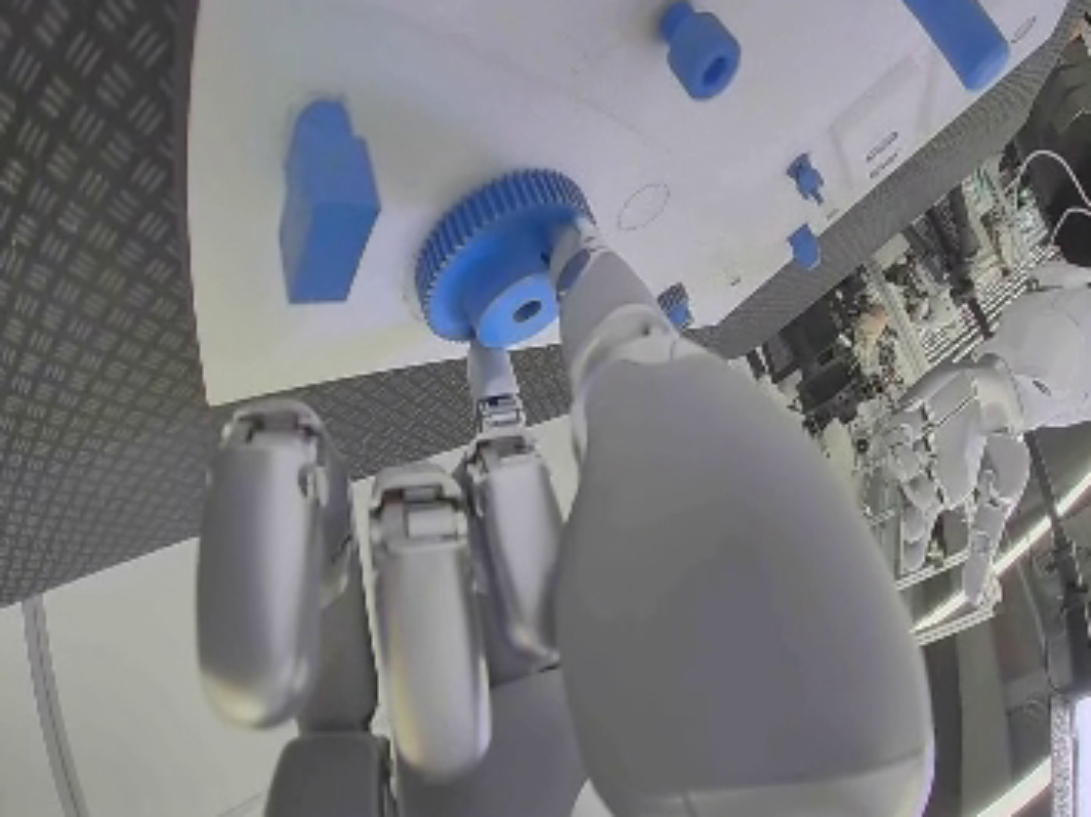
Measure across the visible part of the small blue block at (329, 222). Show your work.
True size ≈ 3.0 cm
Opposite edges: (322, 302), (340, 106)
Size in pixels = √((340 - 322)² + (302 - 106)²) = 197 px
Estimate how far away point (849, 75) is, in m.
0.14
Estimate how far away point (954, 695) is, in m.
2.02
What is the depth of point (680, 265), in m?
0.23
